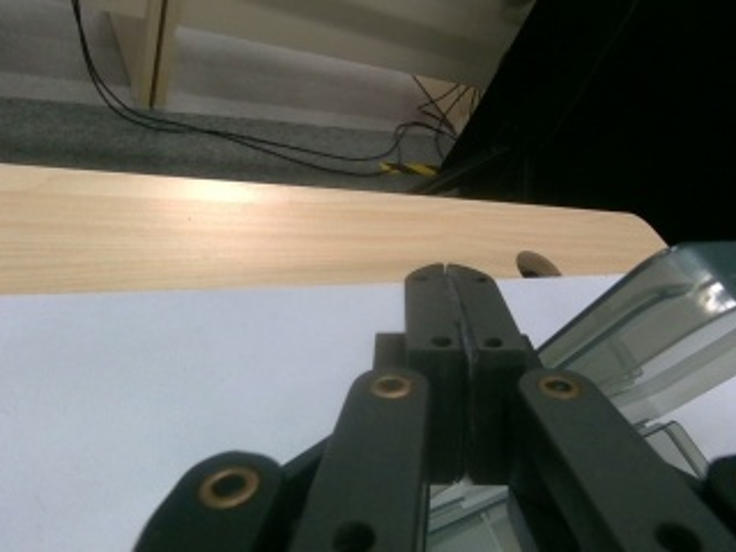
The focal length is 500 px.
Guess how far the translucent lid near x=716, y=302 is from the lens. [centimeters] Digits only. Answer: 8.5
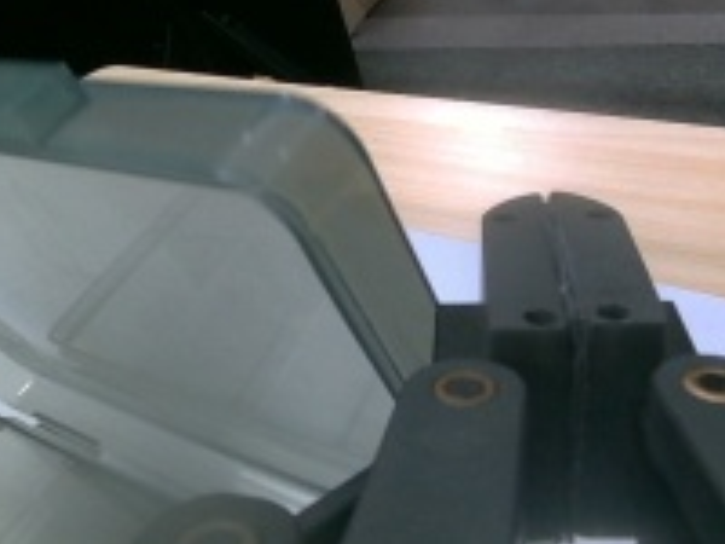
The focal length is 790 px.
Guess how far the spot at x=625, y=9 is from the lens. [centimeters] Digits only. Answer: 156.4
